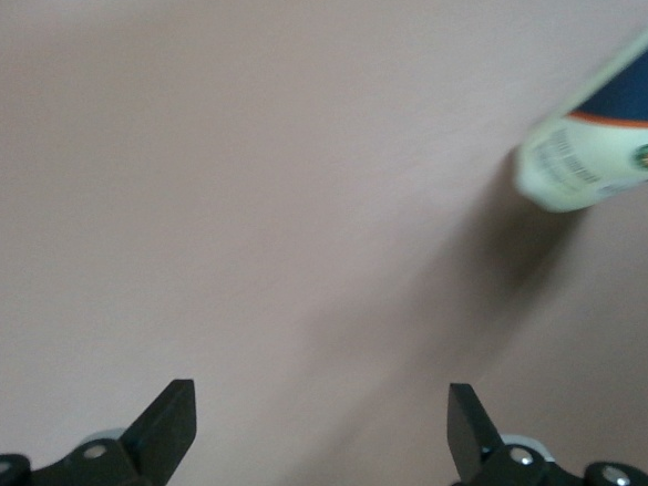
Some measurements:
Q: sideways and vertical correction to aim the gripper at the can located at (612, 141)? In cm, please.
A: 15.7 right, 11.3 up
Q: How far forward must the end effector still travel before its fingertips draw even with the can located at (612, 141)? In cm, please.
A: 8.4
